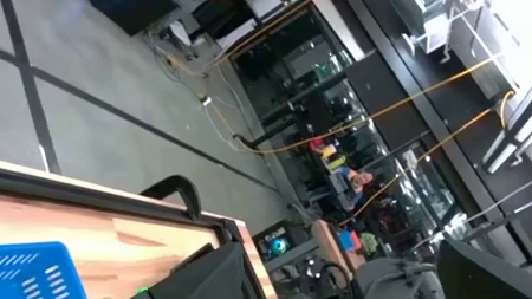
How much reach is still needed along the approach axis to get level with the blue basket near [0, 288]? 0.195 meters
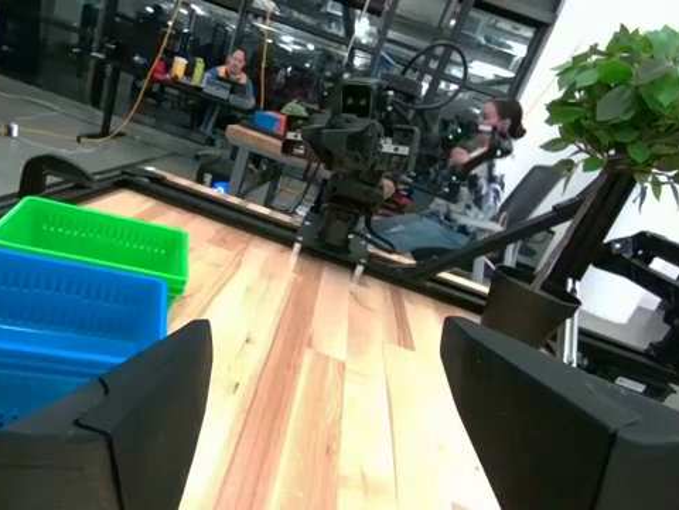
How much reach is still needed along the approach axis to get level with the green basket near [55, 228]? 0.321 meters
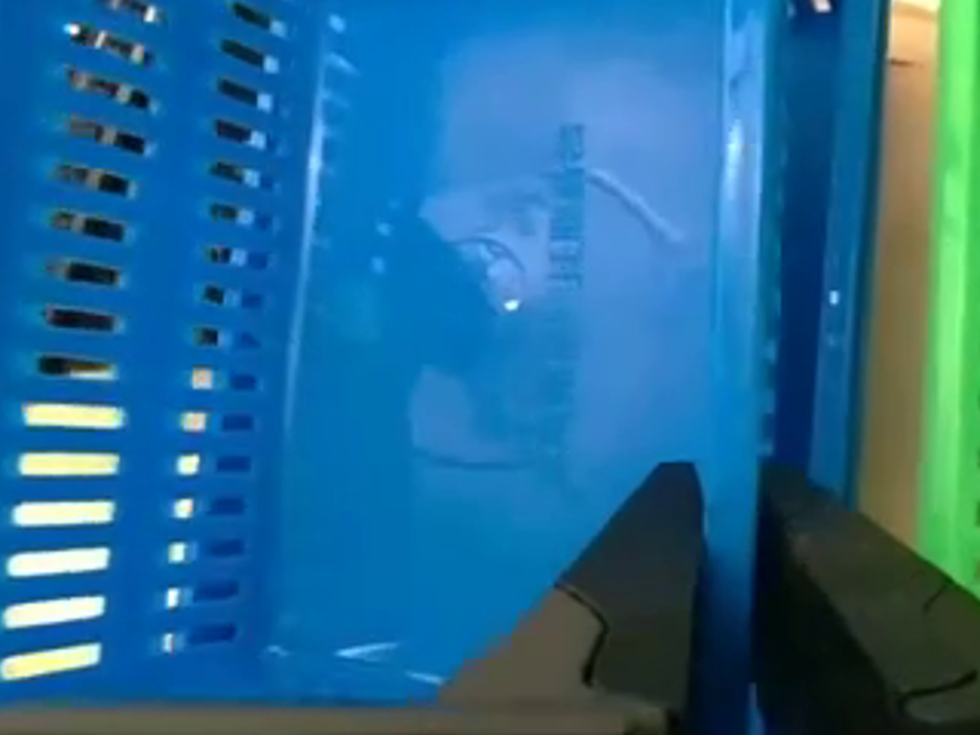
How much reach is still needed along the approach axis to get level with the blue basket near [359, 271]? 0.094 meters
